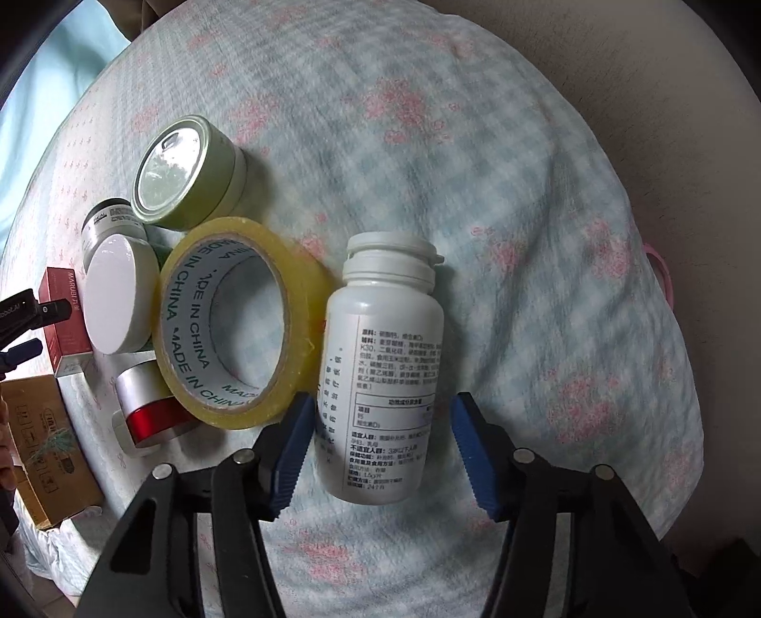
1. Does the white bottle stretch wider than 30 mm? Reply YES or NO.
YES
2. What distance separates the yellow tape roll at (218, 245) from the white bottle at (381, 351)? I need it in mm.
Best guess: 97 mm.
3. I want to know how far the bedsheet at (368, 114) is from the camera. I need it in mm.
Roughly 141 mm.
